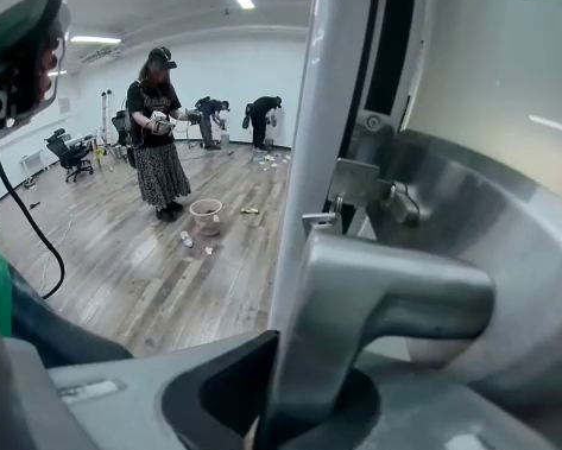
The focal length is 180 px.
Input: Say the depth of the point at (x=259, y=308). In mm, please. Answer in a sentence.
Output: The point at (x=259, y=308) is at a depth of 965 mm.
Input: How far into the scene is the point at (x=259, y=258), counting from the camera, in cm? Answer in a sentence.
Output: Along the camera's viewing axis, the point at (x=259, y=258) is 128.9 cm out.
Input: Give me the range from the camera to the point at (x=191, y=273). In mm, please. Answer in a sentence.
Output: The distance from the camera to the point at (x=191, y=273) is 1113 mm.
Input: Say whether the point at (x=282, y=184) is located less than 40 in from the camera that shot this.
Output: No.
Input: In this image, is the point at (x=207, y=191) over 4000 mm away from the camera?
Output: No.
